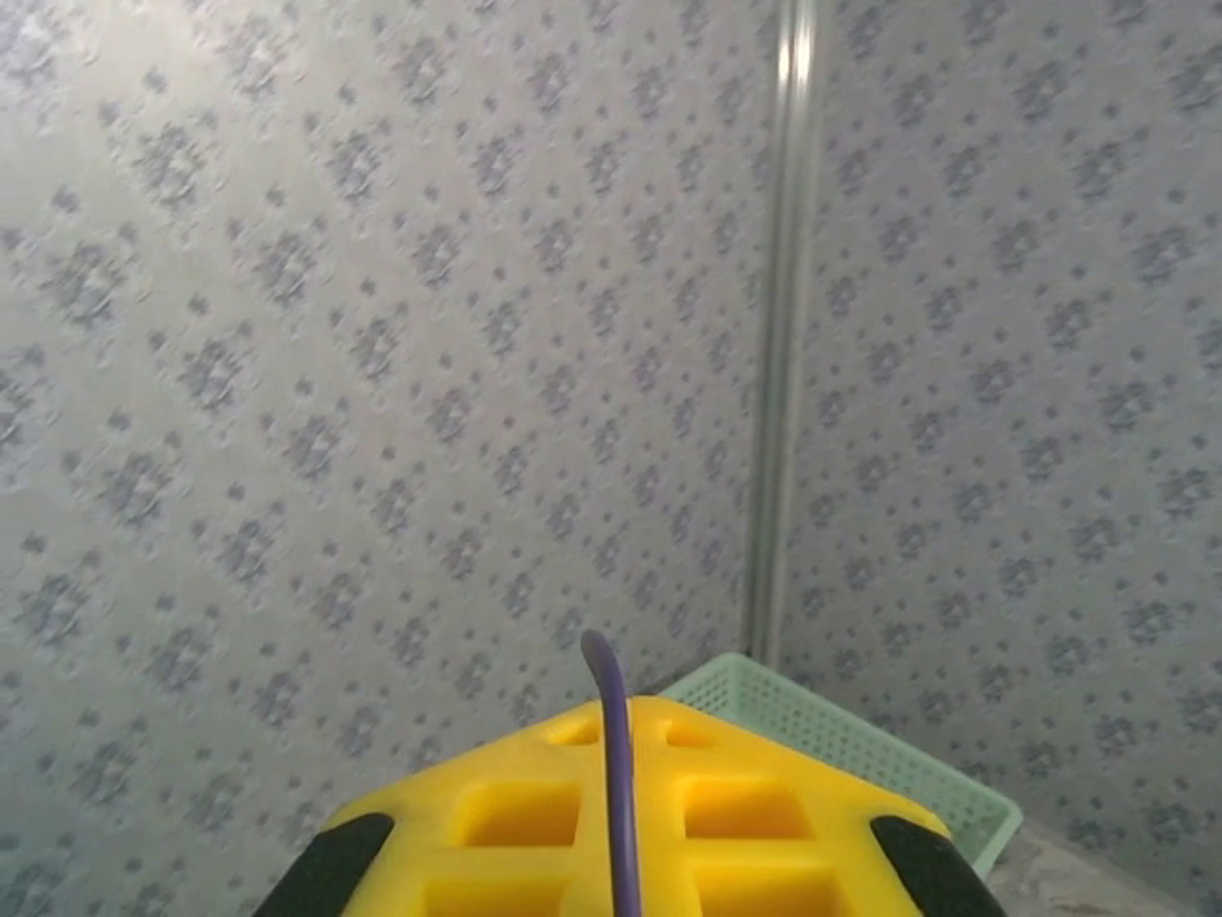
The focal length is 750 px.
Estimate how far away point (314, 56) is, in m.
0.486
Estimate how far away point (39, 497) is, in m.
0.444
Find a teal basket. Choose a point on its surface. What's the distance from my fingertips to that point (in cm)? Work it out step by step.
Where the fingertips would meet: at (630, 741), depth ≈ 9.3 cm
Teal basket: at (732, 686), depth ≈ 88.2 cm
Ahead = object depth - fingertip depth = 88.2 - 9.3 = 78.9 cm
Right of the fingertips ≈ 13.0 cm
Down from the fingertips ≈ 23.2 cm
Distance = √(ahead² + right² + down²) = √(78.9² + 13.0² + 23.2²) = 83.3 cm
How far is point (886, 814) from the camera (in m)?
0.064
